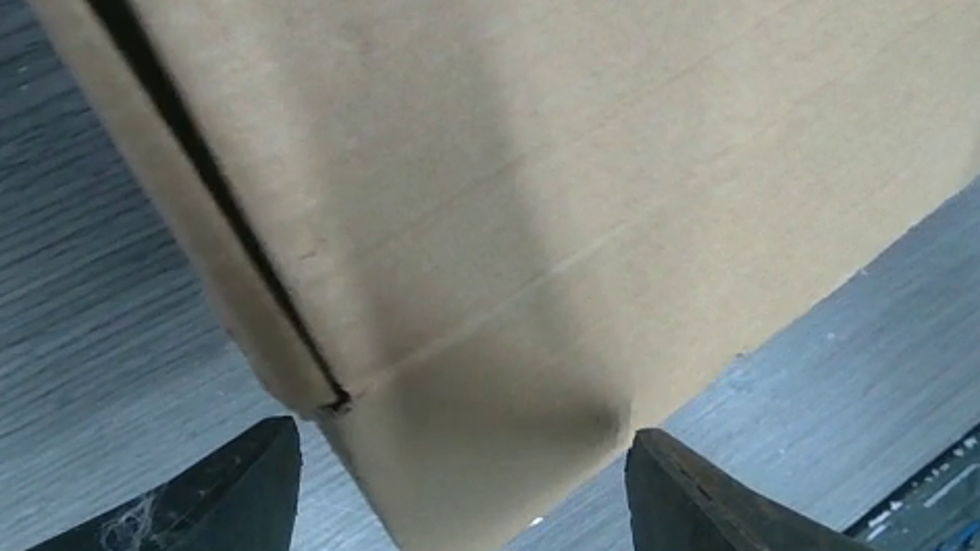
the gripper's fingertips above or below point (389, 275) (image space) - below
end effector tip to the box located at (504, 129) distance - 6.4 centimeters
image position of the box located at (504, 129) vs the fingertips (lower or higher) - higher
